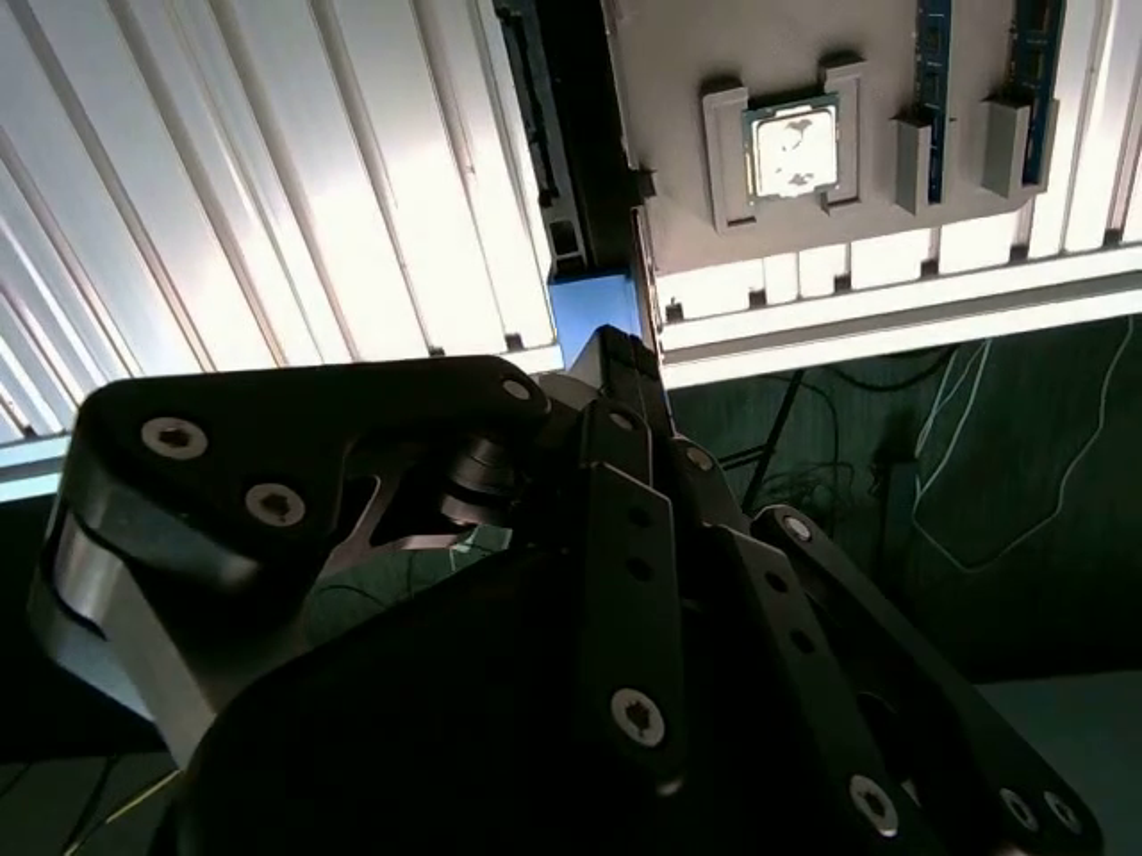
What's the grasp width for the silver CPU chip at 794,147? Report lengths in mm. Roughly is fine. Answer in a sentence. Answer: The silver CPU chip at 794,147 has a width of 34 mm.
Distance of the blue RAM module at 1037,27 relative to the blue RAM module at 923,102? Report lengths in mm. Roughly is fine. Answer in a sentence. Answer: The vector from the blue RAM module at 923,102 to the blue RAM module at 1037,27 has a length of 42 mm.
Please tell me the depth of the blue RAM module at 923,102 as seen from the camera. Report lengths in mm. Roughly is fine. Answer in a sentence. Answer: The image puts the blue RAM module at 923,102 at a depth of 275 mm.
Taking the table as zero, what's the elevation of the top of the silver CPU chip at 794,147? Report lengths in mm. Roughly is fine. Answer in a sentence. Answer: Measured up from the table, the highest point of the silver CPU chip at 794,147 is at 21 mm.
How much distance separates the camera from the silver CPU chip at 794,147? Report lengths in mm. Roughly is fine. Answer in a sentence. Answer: The silver CPU chip at 794,147 lies at roughly 282 mm from the camera.
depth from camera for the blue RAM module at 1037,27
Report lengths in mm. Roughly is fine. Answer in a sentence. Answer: Relative to the camera, the blue RAM module at 1037,27 sits at a depth of 255 mm.
